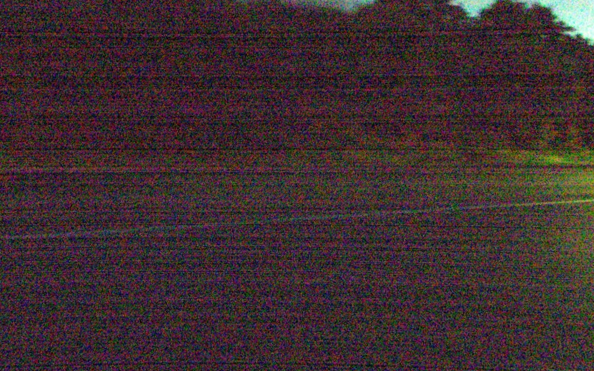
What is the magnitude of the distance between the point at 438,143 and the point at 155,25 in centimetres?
2842

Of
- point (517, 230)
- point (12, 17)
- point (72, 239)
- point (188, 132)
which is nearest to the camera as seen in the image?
point (72, 239)

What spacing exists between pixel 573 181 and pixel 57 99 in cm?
2708

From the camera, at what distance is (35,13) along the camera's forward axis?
91.0 ft

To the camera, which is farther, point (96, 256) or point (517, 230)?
point (517, 230)

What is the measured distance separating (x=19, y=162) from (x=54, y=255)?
23.8 metres

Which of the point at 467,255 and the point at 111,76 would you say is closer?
the point at 467,255

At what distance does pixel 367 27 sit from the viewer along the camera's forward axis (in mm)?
43706

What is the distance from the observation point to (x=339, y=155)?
4167 cm

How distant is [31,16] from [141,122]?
33.0 ft

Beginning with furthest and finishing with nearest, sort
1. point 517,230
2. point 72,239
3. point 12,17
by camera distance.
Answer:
1. point 12,17
2. point 517,230
3. point 72,239

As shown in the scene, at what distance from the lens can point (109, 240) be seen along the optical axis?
314 inches

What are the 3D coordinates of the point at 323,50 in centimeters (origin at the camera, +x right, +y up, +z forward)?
(176, 903, 3947)

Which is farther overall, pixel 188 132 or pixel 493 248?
pixel 188 132

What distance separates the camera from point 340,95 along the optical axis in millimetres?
49800

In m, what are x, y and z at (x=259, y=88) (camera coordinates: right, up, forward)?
(-2.67, 6.54, 39.62)

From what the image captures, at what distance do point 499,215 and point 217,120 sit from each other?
27628 millimetres

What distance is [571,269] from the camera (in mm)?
7849

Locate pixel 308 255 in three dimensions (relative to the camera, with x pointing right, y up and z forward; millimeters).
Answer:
(126, -877, 7598)

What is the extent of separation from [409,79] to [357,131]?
5397mm

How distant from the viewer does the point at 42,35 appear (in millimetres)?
27122

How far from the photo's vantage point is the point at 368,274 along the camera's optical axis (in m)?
6.71

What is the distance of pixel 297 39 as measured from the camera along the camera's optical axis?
39.0m
